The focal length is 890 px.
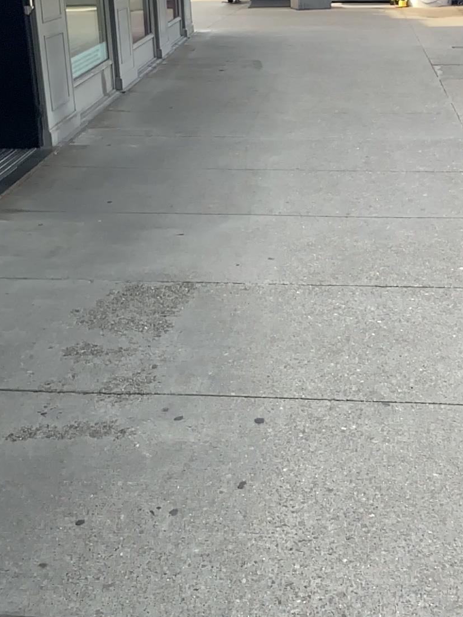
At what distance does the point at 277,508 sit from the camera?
8.61 ft

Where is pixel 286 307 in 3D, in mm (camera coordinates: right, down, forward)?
(248, -3, 4014)

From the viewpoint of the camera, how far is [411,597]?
2.26 m

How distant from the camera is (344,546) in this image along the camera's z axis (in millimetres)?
2456

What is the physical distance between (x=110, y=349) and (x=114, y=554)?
133cm

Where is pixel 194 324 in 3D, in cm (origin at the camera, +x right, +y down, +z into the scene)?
(-16, 7, 388)

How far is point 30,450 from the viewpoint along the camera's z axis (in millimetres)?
2970

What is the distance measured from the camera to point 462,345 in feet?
11.8

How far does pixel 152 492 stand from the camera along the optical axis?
8.93ft

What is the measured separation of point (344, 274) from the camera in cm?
433

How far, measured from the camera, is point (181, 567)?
7.85ft

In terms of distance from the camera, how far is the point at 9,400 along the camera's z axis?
130 inches

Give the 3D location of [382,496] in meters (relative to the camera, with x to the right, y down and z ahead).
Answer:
(0.45, 0.55, 2.67)
